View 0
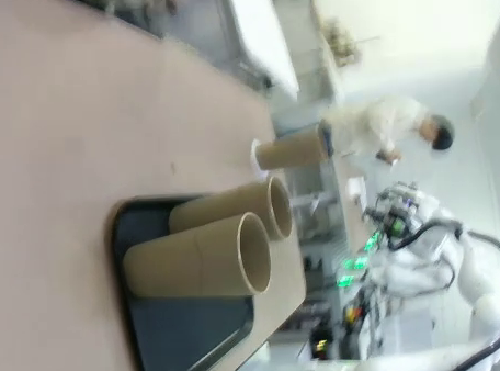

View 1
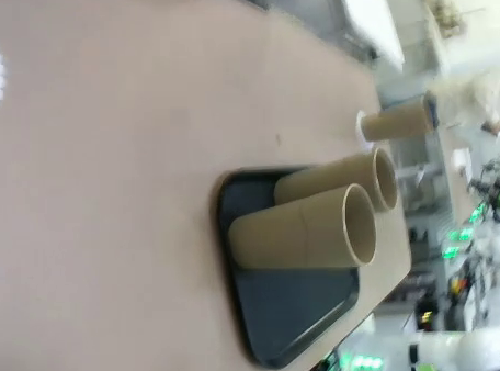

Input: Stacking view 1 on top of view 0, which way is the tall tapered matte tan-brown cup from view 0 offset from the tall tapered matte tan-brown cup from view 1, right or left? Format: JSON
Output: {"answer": "left"}
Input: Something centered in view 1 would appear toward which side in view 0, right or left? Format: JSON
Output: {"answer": "left"}
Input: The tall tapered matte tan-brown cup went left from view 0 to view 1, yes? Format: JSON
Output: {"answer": "no"}
